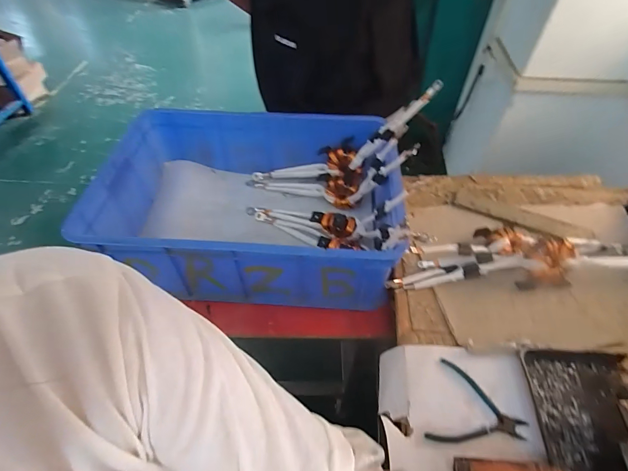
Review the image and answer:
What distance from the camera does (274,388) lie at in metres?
0.24

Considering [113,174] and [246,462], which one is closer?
[246,462]

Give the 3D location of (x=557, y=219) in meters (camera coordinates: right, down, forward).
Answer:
(0.585, -0.038, 0.855)

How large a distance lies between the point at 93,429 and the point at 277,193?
83.8cm

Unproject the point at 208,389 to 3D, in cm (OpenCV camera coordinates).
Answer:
(-5.9, 8.7, 20.1)

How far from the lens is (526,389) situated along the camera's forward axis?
22.68 inches

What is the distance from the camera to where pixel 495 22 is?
1509 millimetres

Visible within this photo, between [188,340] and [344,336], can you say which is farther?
[344,336]

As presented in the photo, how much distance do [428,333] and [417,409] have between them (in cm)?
14.9

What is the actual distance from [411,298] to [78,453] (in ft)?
2.07

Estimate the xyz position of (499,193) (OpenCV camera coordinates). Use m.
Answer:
(0.478, -0.108, 0.918)

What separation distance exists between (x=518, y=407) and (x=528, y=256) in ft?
0.95

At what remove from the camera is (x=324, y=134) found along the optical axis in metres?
0.89

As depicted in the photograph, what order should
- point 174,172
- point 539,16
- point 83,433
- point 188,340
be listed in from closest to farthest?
point 83,433 < point 188,340 < point 174,172 < point 539,16

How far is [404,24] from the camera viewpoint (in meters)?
0.94

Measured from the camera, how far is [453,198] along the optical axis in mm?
896

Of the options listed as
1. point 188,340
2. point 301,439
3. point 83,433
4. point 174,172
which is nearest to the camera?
point 83,433

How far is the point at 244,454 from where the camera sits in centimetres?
20.6

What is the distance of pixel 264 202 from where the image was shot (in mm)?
926

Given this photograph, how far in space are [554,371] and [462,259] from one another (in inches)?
9.75

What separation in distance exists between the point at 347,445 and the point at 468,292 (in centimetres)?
58.1

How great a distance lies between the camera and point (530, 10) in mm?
1418

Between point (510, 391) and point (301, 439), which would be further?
point (510, 391)
